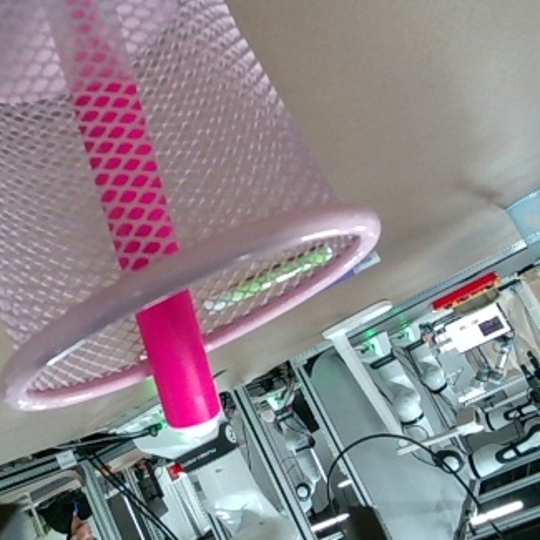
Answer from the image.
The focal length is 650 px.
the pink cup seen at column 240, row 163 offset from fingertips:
13 millimeters right, then 88 millimeters up, then 38 millimeters back
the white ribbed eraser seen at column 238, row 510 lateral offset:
no white ribbed eraser in view
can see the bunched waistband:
nope
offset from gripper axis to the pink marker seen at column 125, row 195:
7 millimeters left, then 82 millimeters up
